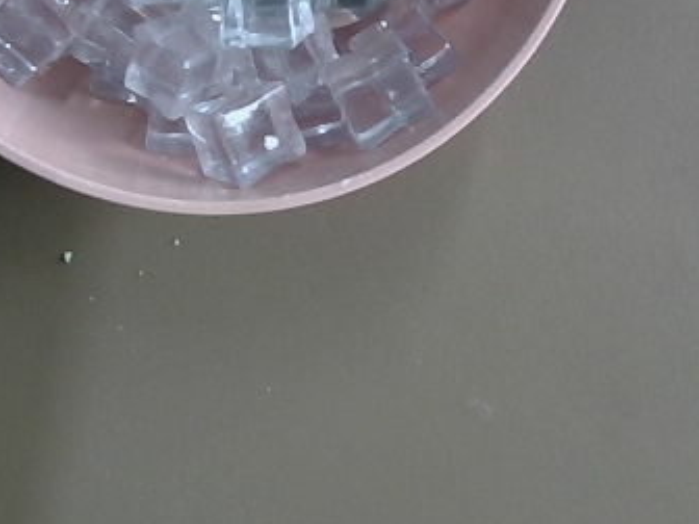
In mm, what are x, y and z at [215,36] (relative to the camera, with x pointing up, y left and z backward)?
(59, 35, -250)

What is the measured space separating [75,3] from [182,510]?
0.598 ft

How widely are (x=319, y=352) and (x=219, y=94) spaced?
121 mm

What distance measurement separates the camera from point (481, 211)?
0.35 m

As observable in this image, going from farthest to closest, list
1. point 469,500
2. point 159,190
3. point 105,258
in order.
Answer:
point 469,500, point 105,258, point 159,190

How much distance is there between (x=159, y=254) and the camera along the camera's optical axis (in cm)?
33.9

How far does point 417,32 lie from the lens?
0.27m

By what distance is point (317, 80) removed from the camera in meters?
0.27

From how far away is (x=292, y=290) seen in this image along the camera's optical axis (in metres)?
0.34

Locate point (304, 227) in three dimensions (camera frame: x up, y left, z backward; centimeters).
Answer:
(1.2, 1.6, -34.2)

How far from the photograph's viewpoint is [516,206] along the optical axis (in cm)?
34.9

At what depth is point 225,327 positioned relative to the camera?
0.34 meters

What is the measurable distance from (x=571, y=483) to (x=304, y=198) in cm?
18.1

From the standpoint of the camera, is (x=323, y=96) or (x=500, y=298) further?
(x=500, y=298)

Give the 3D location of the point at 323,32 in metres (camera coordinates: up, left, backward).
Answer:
(0.064, 0.007, -0.264)

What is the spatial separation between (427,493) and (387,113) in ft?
0.52

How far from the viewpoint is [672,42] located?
0.35m

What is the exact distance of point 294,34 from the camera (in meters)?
0.25

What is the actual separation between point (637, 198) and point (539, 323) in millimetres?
58

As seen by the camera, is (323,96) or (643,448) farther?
(643,448)

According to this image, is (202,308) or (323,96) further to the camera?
(202,308)

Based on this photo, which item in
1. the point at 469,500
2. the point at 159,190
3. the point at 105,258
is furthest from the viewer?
the point at 469,500

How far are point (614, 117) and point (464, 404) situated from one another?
0.12m
